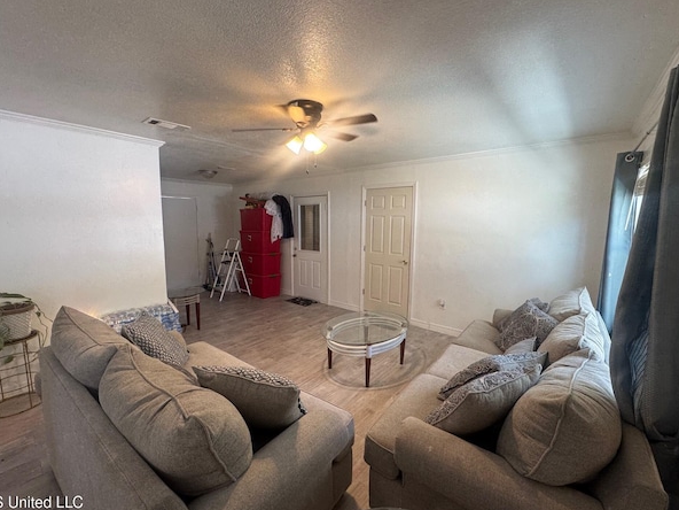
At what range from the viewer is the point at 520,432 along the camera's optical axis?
3.41 feet

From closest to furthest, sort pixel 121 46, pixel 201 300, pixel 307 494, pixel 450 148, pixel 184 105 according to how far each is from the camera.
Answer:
pixel 307 494
pixel 121 46
pixel 184 105
pixel 450 148
pixel 201 300

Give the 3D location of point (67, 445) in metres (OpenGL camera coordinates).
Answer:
(-1.15, -0.80, -1.25)

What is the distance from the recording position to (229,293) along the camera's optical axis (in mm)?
5853

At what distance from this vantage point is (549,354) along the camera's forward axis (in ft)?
5.36

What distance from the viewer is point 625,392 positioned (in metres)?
1.05

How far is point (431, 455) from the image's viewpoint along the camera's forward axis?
1.14 m

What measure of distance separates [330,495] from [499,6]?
7.12ft

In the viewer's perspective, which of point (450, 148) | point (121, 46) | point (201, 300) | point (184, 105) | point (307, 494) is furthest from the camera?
point (201, 300)

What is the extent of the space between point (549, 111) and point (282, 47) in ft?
6.55

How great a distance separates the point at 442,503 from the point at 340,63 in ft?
6.74

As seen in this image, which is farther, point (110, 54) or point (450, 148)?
point (450, 148)

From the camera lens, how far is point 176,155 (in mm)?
3621

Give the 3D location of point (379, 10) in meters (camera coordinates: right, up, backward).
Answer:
(0.16, 0.98, -1.18)

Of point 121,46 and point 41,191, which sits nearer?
point 121,46

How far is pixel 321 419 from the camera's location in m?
1.31

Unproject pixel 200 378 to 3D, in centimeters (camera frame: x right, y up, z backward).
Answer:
(-56, -49, -118)

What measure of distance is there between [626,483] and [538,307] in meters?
1.92

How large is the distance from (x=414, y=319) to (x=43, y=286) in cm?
398

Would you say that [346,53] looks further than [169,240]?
No

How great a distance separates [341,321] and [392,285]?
1359 millimetres

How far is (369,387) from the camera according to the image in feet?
8.43

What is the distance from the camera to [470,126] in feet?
8.42
